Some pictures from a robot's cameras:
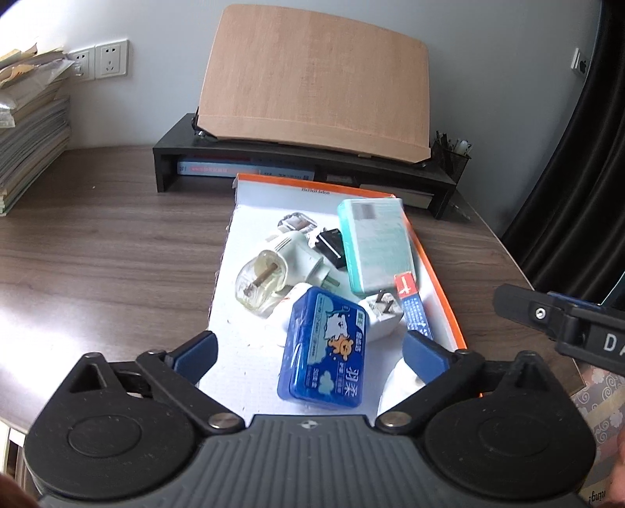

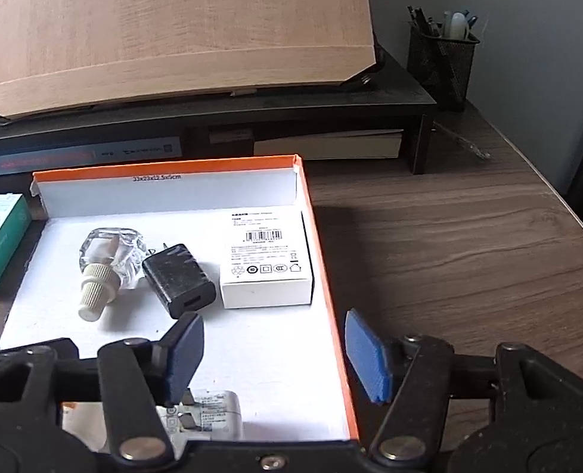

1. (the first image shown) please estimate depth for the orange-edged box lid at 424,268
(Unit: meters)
0.311 m
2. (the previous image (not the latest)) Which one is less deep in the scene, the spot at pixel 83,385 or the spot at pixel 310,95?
the spot at pixel 83,385
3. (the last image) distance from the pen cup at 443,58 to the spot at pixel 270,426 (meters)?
0.441 m
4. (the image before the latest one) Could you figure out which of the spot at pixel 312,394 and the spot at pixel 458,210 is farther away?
the spot at pixel 458,210
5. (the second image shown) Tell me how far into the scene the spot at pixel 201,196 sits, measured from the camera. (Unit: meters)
0.351 m
